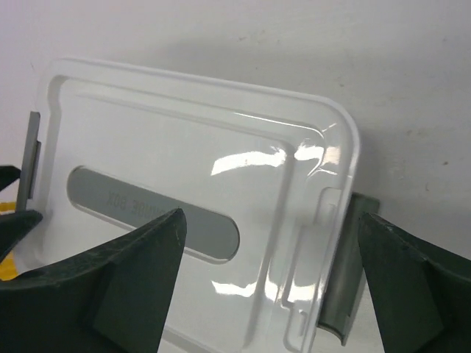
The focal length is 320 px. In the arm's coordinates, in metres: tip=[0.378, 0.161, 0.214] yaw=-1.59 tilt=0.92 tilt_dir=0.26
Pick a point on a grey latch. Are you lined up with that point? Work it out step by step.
Grey latch: pixel (345, 283)
Going straight down, the gripper lands at: (302, 204)
Offset right in the image: about 0.022 m
Offset up in the image: about -0.058 m
Image right, in the arm's axes = (cos(yaw), sin(yaw)) = (cos(-1.59), sin(-1.59)) = (-0.019, -1.000)
Image up, in the arm's axes = (-sin(yaw), cos(yaw)) = (1.000, -0.019)
Move = offset right * image right + offset up * image up = 0.022 * (-0.019, -1.000) + (-0.058) * (1.000, -0.019) = (-0.058, -0.021) m
Target = tip + move = (0.378, 0.161) + (-0.058, -0.021) = (0.320, 0.140) m
Length of the move = sqrt((-0.058)^2 + (-0.021)^2) = 0.062 m
Lined up (within 0.02 m)? 0.062 >= 0.02, so no
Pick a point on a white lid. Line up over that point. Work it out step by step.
White lid: pixel (241, 148)
Going straight down, the gripper lands at: (302, 204)
Offset right in the image: about -0.042 m
Offset up in the image: about 0.036 m
Image right, in the arm's axes = (cos(yaw), sin(yaw)) = (cos(-1.59), sin(-1.59)) = (-0.019, -1.000)
Image up, in the arm's axes = (-sin(yaw), cos(yaw)) = (1.000, -0.019)
Move = offset right * image right + offset up * image up = -0.042 * (-0.019, -1.000) + 0.036 * (1.000, -0.019) = (0.037, 0.041) m
Target = tip + move = (0.378, 0.161) + (0.037, 0.041) = (0.415, 0.202) m
Length of the move = sqrt(0.037^2 + 0.041^2) = 0.055 m
Lined up before moving (within 0.02 m)? 0.055 >= 0.02, so no
